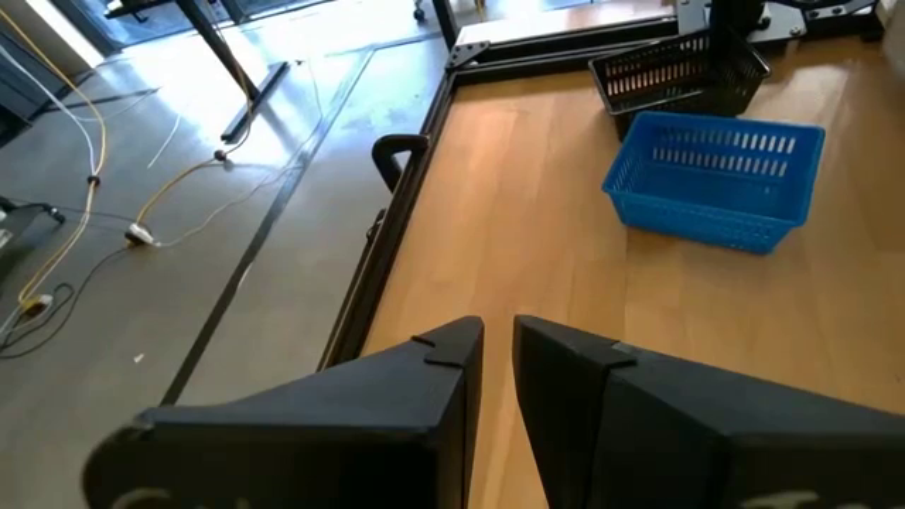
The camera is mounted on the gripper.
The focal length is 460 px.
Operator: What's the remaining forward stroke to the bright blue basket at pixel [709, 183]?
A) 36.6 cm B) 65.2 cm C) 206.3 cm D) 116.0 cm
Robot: A)
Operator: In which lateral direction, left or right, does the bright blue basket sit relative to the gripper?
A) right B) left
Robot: A)
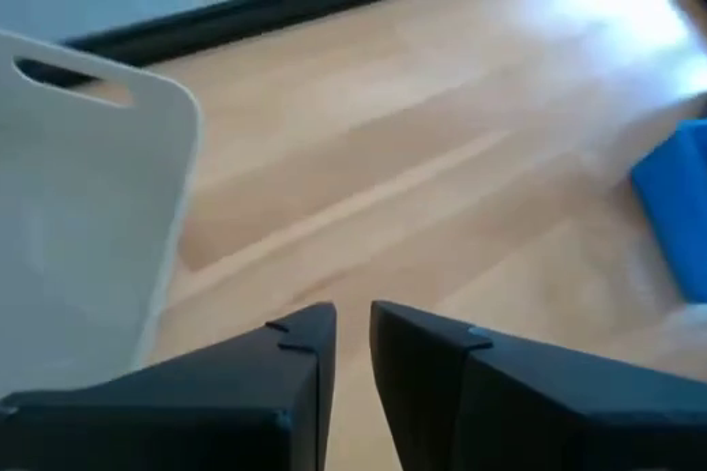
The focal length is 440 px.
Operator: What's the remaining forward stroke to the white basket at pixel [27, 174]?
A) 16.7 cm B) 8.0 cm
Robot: A)
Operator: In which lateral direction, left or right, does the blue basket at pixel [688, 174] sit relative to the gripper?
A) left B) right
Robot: B)
